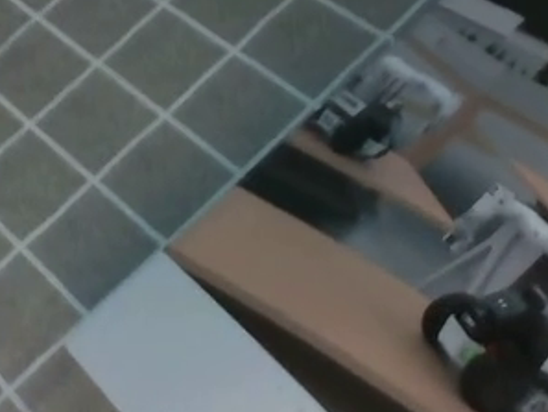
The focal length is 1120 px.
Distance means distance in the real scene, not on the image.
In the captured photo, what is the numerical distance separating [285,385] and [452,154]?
0.092 meters

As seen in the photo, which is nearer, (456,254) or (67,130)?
(456,254)

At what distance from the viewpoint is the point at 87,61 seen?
1.587 feet

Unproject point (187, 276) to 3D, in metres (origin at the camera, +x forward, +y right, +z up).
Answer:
(0.365, -0.028, -0.023)

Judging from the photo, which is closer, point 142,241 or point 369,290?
point 369,290

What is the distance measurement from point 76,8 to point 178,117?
0.296 feet

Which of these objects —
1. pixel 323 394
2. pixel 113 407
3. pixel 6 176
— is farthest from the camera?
pixel 6 176

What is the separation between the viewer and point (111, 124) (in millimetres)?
459

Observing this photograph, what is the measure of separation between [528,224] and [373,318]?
0.054 metres

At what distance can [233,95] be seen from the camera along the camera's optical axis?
17.68 inches

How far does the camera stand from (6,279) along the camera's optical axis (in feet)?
1.411

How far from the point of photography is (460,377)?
1.051 feet

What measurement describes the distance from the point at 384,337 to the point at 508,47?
0.110 m

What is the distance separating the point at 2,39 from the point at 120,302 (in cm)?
19.0

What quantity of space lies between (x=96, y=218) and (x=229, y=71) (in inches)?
3.22

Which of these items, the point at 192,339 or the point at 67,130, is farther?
the point at 67,130

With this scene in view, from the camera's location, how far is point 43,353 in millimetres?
406

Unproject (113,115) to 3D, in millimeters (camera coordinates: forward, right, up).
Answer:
(462, -66, 38)

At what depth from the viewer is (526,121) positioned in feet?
1.177

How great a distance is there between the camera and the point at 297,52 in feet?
1.481

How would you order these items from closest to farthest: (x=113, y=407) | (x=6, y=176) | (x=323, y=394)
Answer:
(x=323, y=394)
(x=113, y=407)
(x=6, y=176)

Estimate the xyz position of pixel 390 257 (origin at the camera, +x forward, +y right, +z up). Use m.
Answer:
(0.346, 0.036, -0.016)

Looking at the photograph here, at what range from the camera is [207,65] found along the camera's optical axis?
46.2 centimetres
